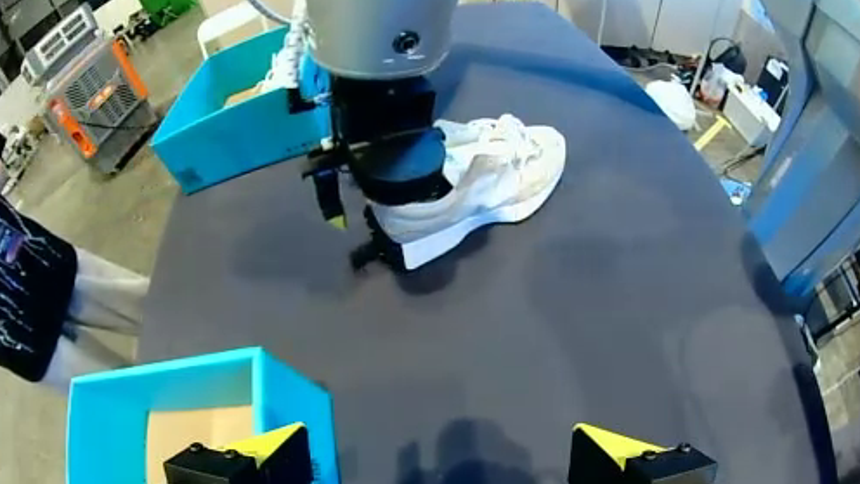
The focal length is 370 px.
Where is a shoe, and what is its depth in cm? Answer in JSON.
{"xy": [489, 170], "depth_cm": 37.7}
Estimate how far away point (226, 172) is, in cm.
55.1
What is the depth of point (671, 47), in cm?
191.1
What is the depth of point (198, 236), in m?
0.508
